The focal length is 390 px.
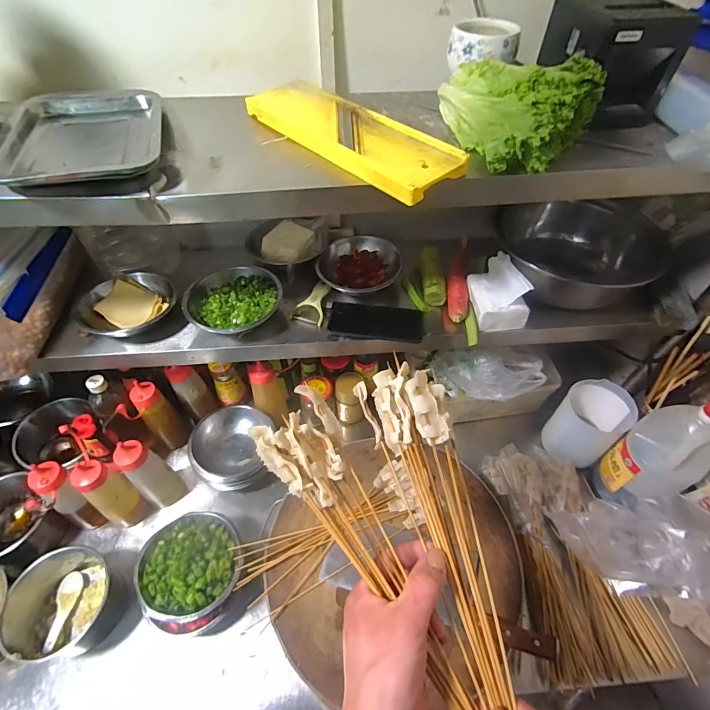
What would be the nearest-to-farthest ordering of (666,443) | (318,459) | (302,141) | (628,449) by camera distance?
(318,459)
(302,141)
(666,443)
(628,449)

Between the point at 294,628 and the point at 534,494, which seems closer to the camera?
the point at 294,628

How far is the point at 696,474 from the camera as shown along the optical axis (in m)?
0.673

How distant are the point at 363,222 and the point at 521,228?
33.3 centimetres

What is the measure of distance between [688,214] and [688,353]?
0.261m

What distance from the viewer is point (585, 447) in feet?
2.528

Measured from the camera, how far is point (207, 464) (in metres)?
0.785

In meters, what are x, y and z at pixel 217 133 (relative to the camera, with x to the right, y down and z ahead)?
(-0.206, -0.333, 0.588)

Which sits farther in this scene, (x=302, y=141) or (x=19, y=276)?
(x=19, y=276)

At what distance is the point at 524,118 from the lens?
451 millimetres

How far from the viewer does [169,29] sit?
0.625m

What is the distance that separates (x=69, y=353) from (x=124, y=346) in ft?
0.318

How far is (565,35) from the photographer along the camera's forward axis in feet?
1.784

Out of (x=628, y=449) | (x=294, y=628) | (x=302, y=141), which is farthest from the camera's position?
(x=628, y=449)

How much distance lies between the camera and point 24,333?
0.646m

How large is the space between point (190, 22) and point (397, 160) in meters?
0.455

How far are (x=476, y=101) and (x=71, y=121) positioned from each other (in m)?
0.570

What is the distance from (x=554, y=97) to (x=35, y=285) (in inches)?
31.04

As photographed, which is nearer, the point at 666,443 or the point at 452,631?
the point at 452,631

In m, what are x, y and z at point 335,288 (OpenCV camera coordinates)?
(-0.037, -0.124, 0.729)

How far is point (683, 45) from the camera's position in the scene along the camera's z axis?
1.628ft

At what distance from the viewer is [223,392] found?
0.905 metres

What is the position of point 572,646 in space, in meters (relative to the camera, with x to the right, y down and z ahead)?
(0.343, 0.460, 0.617)
